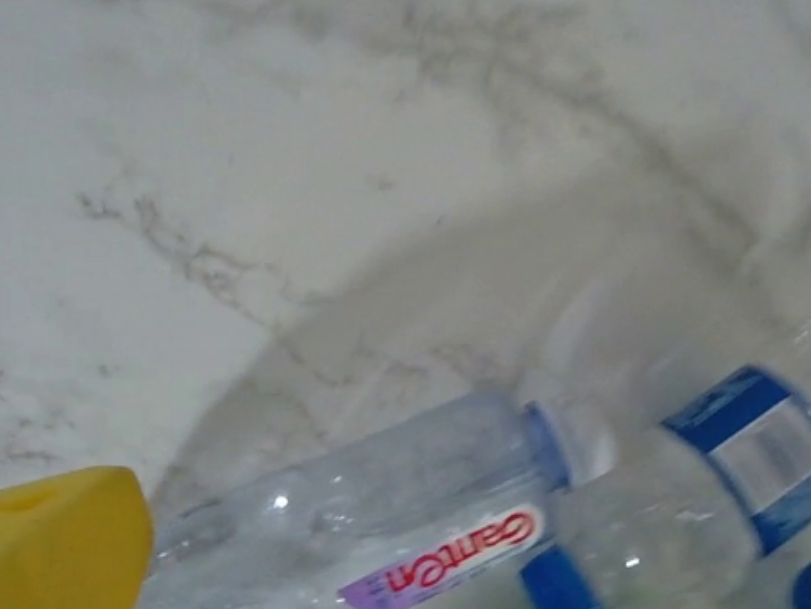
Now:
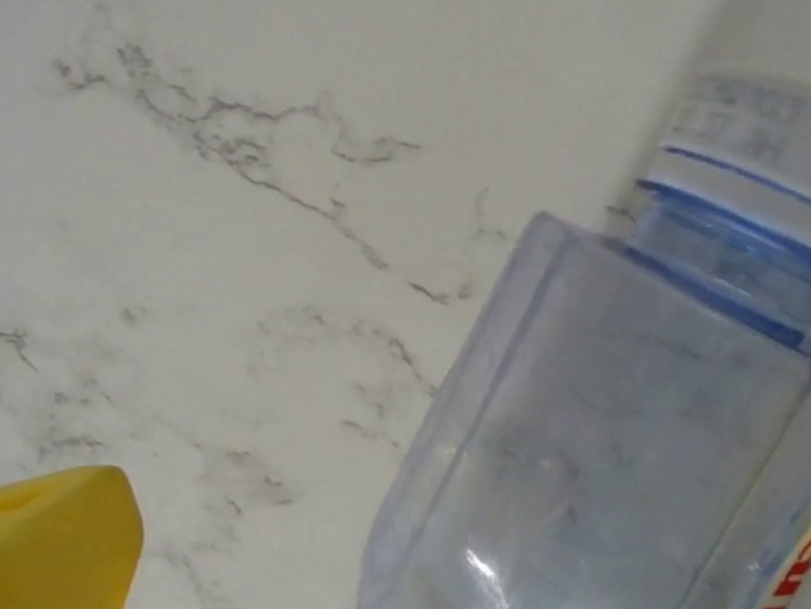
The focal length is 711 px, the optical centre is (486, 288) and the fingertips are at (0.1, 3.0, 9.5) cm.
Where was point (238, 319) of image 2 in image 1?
[194, 382]
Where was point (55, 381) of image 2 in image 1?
[22, 410]
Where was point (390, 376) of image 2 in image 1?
[294, 424]
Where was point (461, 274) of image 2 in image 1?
[346, 371]
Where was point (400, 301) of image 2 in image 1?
[307, 382]
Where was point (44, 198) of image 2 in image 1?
[46, 281]
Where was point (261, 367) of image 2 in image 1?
[205, 413]
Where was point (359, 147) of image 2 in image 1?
[296, 295]
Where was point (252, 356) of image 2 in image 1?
[200, 405]
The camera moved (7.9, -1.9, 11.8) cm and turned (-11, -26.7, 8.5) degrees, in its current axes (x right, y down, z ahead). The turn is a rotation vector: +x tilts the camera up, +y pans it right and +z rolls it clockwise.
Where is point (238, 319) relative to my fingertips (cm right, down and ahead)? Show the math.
Same point in image 1: (194, 382)
Lens distortion: small
Corrected for the turn = (194, 382) rotated by (11, 26.7, -8.5) degrees = (547, 256)
Parallax in x = 547 - 238 = 309 px
Pixels from centre = 547 - 486 = 61 px
Depth = (focal length * move right - pixels from centre * move ahead) / parallax = (711 * 7.9 - 61 * 11.8) / 309 = (5616.9 - 719.8) / 309 = 4897.1 / 309 = 15.8 cm
Right of the camera = (x - centre x) * depth / focal length = (238 - 486) * 15.8 / 711 = -5.5 cm
Down from the camera = (y - centre y) * depth / focal length = (319 - 288) * 15.8 / 711 = 0.7 cm
From the fingertips = (right, down, depth) - fingertips = (-5.5, 0.7, 15.8) - (0.1, 3.0, 9.5) = (-5.6, -2.3, 6.3) cm
Would the fingertips close on that exact spot? no
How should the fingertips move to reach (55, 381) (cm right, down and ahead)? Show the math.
Same point in image 1: (22, 410)
Lens distortion: small
Corrected for the turn = (22, 410) rotated by (11, 26.7, -8.5) degrees = (419, 296)
Parallax in x = 419 - 55 = 364 px
Pixels from centre = 419 - 486 = -67 px
Depth = (focal length * move right - pixels from centre * move ahead) / parallax = (711 * 7.9 - (-67) * 11.8) / 364 = (5616.9 - (-790.6)) / 364 = 6407.5 / 364 = 17.6 cm
Right of the camera = (x - centre x) * depth / focal length = (55 - 486) * 17.6 / 711 = -10.7 cm
Down from the camera = (y - centre y) * depth / focal length = (381 - 288) * 17.6 / 711 = 2.3 cm
From the fingertips = (right, down, depth) - fingertips = (-10.7, 2.3, 17.6) - (0.1, 3.0, 9.5) = (-10.8, -0.7, 8.1) cm
Would the fingertips close on that exact spot? no
